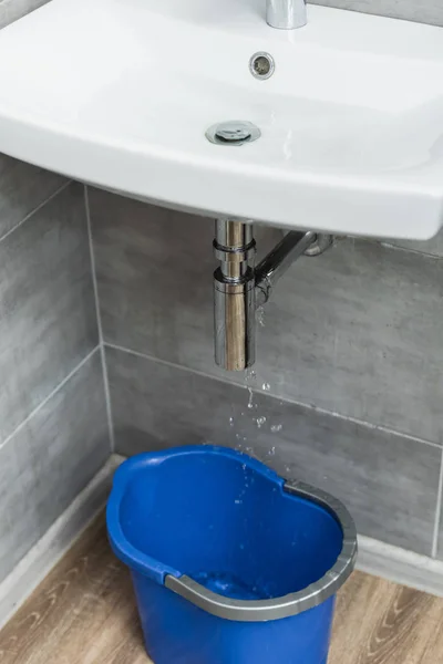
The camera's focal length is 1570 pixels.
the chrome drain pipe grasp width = 0.07m
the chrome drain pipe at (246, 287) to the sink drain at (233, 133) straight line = 0.20m
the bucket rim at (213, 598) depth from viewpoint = 2.06m
